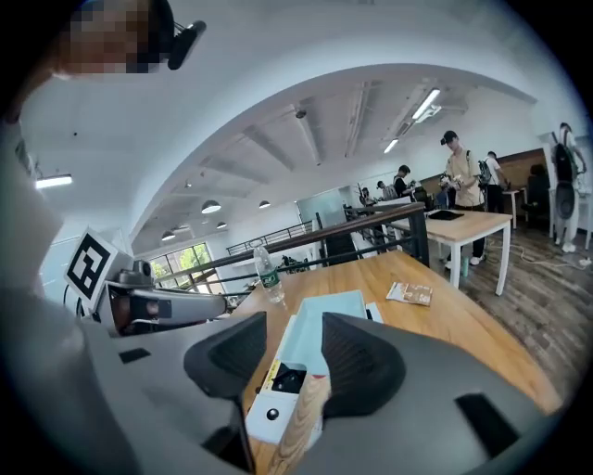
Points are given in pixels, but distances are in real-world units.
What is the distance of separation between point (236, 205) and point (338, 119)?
16.723 feet

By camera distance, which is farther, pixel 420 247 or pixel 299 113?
pixel 299 113

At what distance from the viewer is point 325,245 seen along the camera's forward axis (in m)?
5.297

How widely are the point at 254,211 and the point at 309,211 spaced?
99.09 inches

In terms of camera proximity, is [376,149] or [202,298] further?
[376,149]

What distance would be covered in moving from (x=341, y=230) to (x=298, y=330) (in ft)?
2.528

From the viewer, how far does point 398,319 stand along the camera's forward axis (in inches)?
12.86

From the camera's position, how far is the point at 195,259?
5.244 metres

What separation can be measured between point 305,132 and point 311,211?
11.511 ft

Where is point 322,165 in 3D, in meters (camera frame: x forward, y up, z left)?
(5.323, 3.103, -1.082)

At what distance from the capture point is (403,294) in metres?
0.389

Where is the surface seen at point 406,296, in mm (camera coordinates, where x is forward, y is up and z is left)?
(377, -184, -363)

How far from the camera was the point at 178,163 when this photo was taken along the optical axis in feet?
3.750

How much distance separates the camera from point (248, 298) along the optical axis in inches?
31.70

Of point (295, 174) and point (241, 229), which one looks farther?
point (241, 229)

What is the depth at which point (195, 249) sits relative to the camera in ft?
17.652

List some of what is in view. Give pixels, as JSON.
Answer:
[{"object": "handle", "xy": [301, 423]}]

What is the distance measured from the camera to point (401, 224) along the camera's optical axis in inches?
49.69
